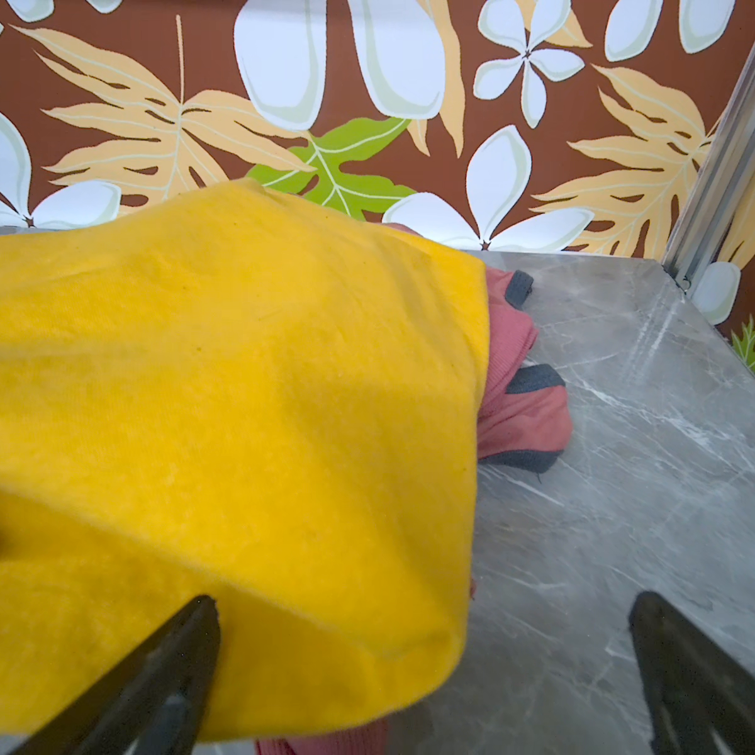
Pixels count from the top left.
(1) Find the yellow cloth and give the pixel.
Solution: (145, 393)
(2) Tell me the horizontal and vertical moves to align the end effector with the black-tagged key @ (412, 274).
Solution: No black-tagged key in view, so I can't say.
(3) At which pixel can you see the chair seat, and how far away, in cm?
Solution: I can't find the chair seat in this picture.
